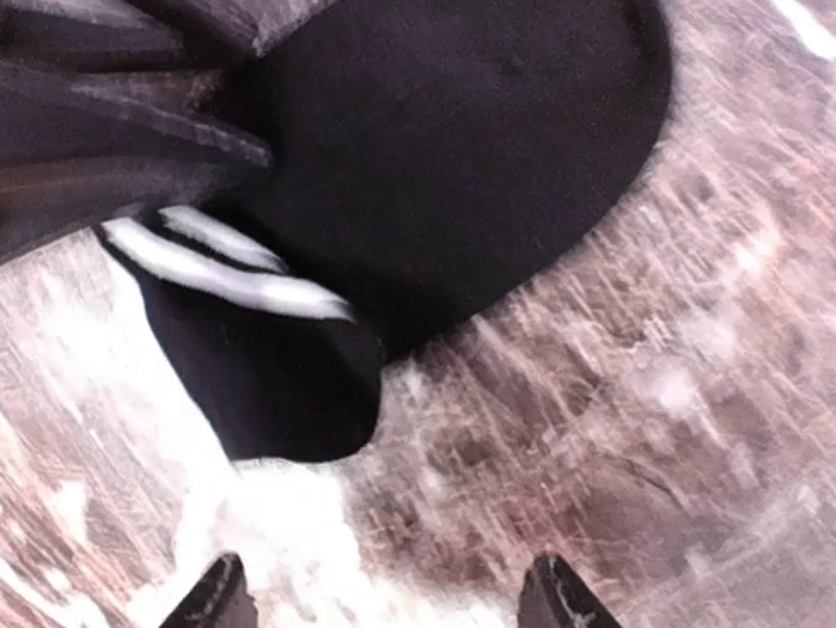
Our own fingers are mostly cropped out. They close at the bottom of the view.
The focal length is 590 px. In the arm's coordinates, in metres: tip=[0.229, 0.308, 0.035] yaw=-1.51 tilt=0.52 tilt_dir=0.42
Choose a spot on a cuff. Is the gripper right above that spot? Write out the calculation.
Cuff: at (273, 369)
Spot straight below the gripper: (410, 554)
Offset right in the picture ≈ -0.029 m
Offset up in the picture ≈ 0.040 m
Picture right, in the arm's axes = (cos(yaw), sin(yaw)) = (cos(-1.51), sin(-1.51)) = (0.061, -0.998)
Picture up, in the arm's axes = (-sin(yaw), cos(yaw)) = (0.998, 0.061)
Move = offset right × picture right + offset up × picture up = -0.029 × (0.061, -0.998) + 0.040 × (0.998, 0.061) = (0.038, 0.031) m
New position = tip + move = (0.229, 0.308) + (0.038, 0.031) = (0.267, 0.339) m
Length of the move = √(0.038² + 0.031²) = 0.049 m
Lined up (within 0.02 m)? 0.049 ≥ 0.02, so no
